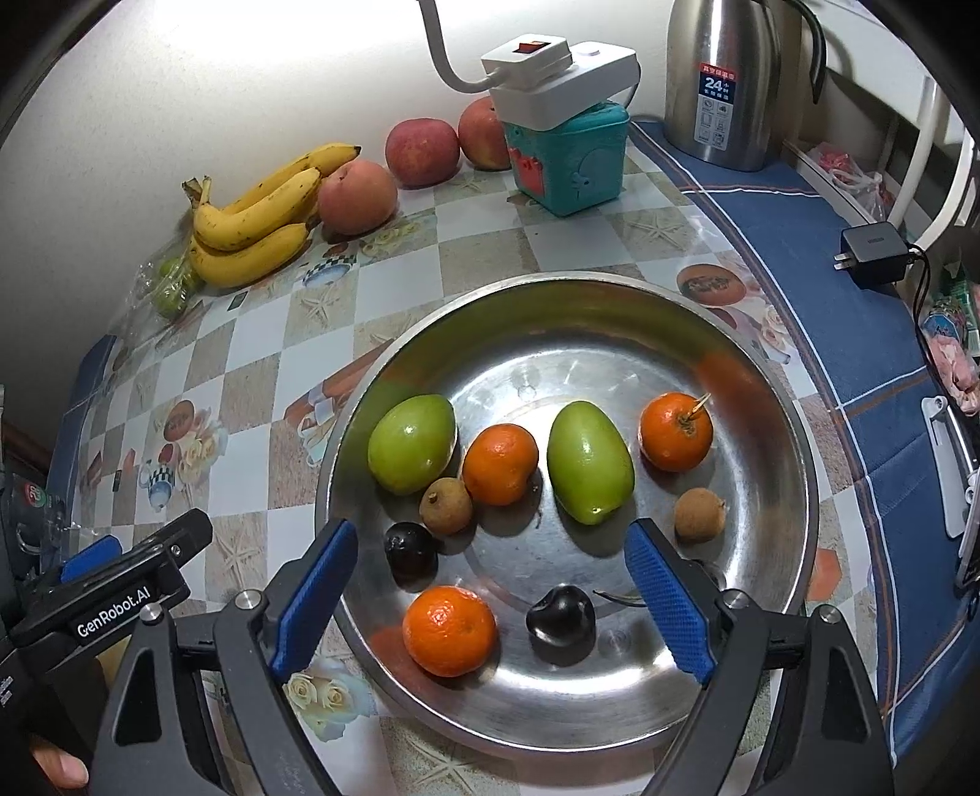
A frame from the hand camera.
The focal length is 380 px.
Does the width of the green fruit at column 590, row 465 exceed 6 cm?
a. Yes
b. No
b.
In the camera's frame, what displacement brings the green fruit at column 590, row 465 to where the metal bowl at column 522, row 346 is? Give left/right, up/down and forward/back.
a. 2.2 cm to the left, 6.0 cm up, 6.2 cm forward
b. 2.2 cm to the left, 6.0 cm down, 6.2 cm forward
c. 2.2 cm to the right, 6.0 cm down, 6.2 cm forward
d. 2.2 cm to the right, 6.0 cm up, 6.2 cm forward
a.
